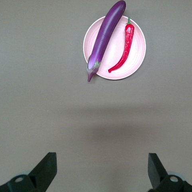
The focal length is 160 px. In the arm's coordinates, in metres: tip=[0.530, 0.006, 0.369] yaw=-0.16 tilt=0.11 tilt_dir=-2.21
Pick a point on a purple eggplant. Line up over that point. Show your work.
Purple eggplant: at (103, 37)
Spot straight below the gripper: (115, 96)
Error right in the image ≈ -0.029 m
Error up in the image ≈ 0.181 m
Image right, in the arm's axes = (cos(yaw), sin(yaw)) = (cos(-0.16), sin(-0.16)) = (0.987, -0.159)
Image up, in the arm's axes = (-sin(yaw), cos(yaw)) = (0.159, 0.987)
Move = error right × image right + error up × image up = -0.029 × (0.987, -0.159) + 0.181 × (0.159, 0.987) = (0.000, 0.183) m
Goal = tip + move = (0.530, 0.006) + (0.000, 0.183) = (0.530, 0.189) m
Length of the move = √(0.000² + 0.183²) = 0.183 m
Lined up before the move (within 0.02 m)? 0.183 ≥ 0.02, so no
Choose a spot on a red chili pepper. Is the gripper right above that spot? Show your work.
Red chili pepper: at (125, 50)
Spot straight below the gripper: (115, 96)
Error right in the image ≈ 0.035 m
Error up in the image ≈ 0.149 m
Image right, in the arm's axes = (cos(yaw), sin(yaw)) = (cos(-0.16), sin(-0.16)) = (0.987, -0.159)
Image up, in the arm's axes = (-sin(yaw), cos(yaw)) = (0.159, 0.987)
Move = error right × image right + error up × image up = 0.035 × (0.987, -0.159) + 0.149 × (0.159, 0.987) = (0.058, 0.141) m
Goal = tip + move = (0.530, 0.006) + (0.058, 0.141) = (0.588, 0.147) m
Length of the move = √(0.058² + 0.141²) = 0.152 m
Lined up (within 0.02 m)? 0.152 ≥ 0.02, so no
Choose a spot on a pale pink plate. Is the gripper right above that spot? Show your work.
Pale pink plate: at (139, 45)
Spot straight below the gripper: (115, 96)
Error right in the image ≈ 0.079 m
Error up in the image ≈ 0.163 m
Image right, in the arm's axes = (cos(yaw), sin(yaw)) = (cos(-0.16), sin(-0.16)) = (0.987, -0.159)
Image up, in the arm's axes = (-sin(yaw), cos(yaw)) = (0.159, 0.987)
Move = error right × image right + error up × image up = 0.079 × (0.987, -0.159) + 0.163 × (0.159, 0.987) = (0.104, 0.148) m
Goal = tip + move = (0.530, 0.006) + (0.104, 0.148) = (0.634, 0.154) m
Length of the move = √(0.104² + 0.148²) = 0.181 m
Lined up (within 0.02 m)? 0.181 ≥ 0.02, so no
